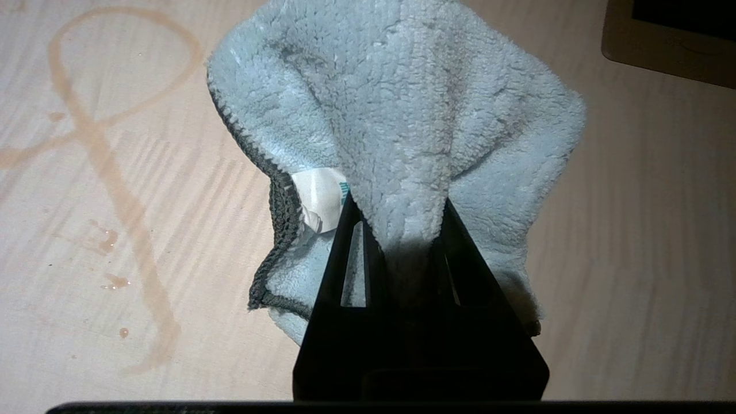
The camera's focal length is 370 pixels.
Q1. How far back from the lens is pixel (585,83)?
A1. 27.2 cm.

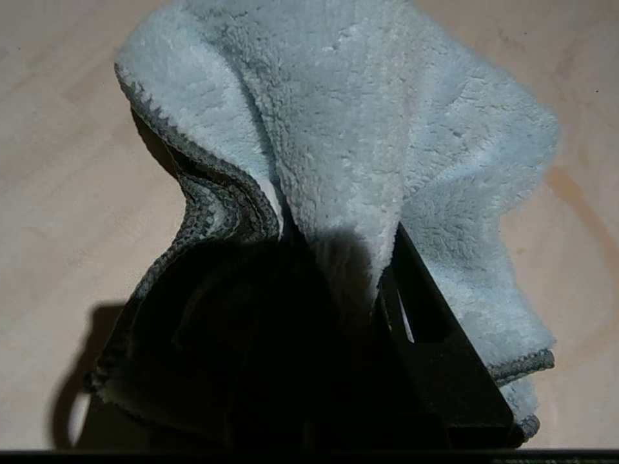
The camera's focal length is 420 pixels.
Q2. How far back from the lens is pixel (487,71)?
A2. 13.2 cm.

